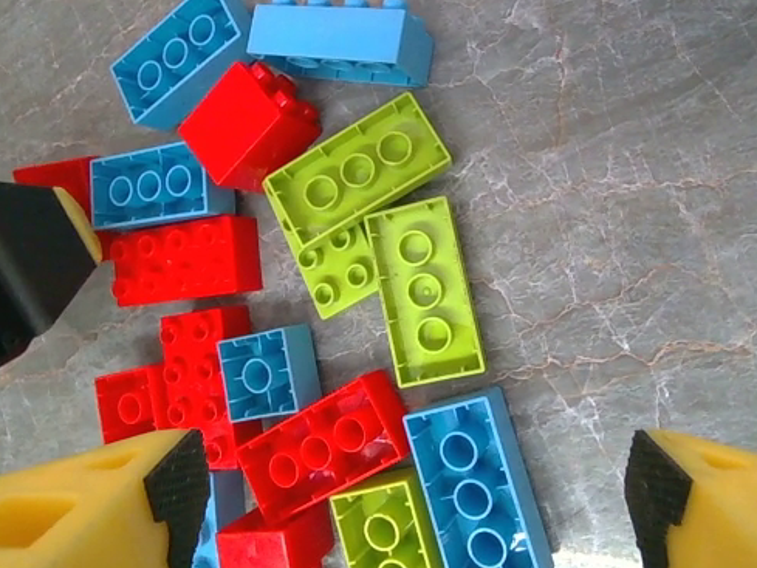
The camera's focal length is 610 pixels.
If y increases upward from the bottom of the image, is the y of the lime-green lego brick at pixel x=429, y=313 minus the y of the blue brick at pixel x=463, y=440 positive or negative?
positive

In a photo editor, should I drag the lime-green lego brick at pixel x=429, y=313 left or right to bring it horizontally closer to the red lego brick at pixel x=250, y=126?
left

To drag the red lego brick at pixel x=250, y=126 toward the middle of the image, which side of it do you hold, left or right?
right

